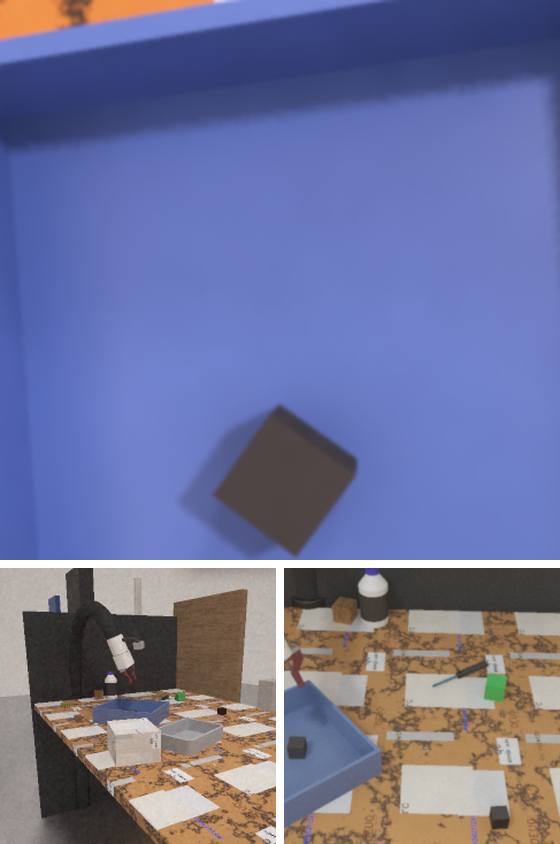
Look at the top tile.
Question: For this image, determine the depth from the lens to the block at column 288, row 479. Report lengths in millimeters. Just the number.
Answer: 230

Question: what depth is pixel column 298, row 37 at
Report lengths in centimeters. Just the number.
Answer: 22.7

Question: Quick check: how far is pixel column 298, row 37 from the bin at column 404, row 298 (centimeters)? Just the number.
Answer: 8.0

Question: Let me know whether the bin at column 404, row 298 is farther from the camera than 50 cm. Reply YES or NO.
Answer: NO

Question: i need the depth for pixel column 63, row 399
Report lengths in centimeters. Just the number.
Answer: 26.5

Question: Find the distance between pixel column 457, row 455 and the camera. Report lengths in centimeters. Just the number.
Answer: 25.3

